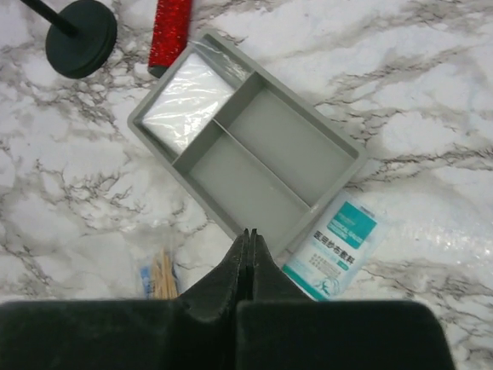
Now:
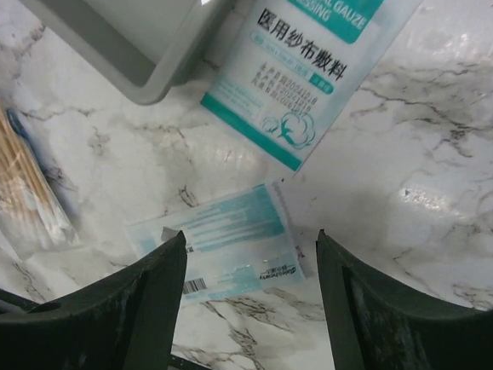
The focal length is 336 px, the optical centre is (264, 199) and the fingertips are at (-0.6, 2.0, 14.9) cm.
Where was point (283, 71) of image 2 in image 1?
[325, 258]
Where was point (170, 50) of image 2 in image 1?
[281, 242]
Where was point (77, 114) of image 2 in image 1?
[209, 268]
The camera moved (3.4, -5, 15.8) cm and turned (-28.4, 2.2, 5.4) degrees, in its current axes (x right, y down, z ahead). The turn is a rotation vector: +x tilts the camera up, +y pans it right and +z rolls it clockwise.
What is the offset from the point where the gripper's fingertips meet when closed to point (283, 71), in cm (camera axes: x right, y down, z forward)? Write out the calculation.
Match in image 1: (325, 258)
Lens distortion: small
Corrected for the turn = (325, 258) rotated by (28.4, -2.2, -5.4) degrees = (311, 82)
Parallax in x = 311 − 283 = 28 px
Pixels from centre = 311 − 264 = 47 px
Depth = (focal length × move right − pixels from centre × move ahead) / parallax = (336 × 3.4 − 47 × 15.8) / 28 = (1142.4 − 742.6) / 28 = 399.8 / 28 = 14.3 cm
Right of the camera = (x − centre x) × depth / focal length = (283 − 264) × 14.3 / 336 = 0.8 cm
Down from the camera = (y − centre y) × depth / focal length = (71 − 199) × 14.3 / 336 = -5.4 cm
Offset = (right, down, depth) − fingertips = (0.8, -5.4, 14.3) − (-0.6, 2.0, 14.9) = (1.4, -7.4, -0.6) cm
Would closing now pinch that exact spot? no
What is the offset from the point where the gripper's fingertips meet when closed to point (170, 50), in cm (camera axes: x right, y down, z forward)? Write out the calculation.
Match in image 1: (281, 242)
Lens distortion: small
Corrected for the turn = (281, 242) rotated by (28.4, -2.2, -5.4) degrees = (264, 68)
Parallax in x = 264 − 170 = 94 px
Pixels from centre = 264 − 264 = 0 px
Depth = (focal length × move right − pixels from centre × move ahead) / parallax = (336 × 3.4 − 0 × 15.8) / 94 = (1142.4 − 0) / 94 = 1142.4 / 94 = 12.2 cm
Right of the camera = (x − centre x) × depth / focal length = (170 − 264) × 12.2 / 336 = -3.4 cm
Down from the camera = (y − centre y) × depth / focal length = (50 − 199) × 12.2 / 336 = -5.4 cm
Offset = (right, down, depth) − fingertips = (-3.4, -5.4, 12.2) − (-0.6, 2.0, 14.9) = (-2.8, -7.4, -2.7) cm
Would closing now pinch that exact spot? no
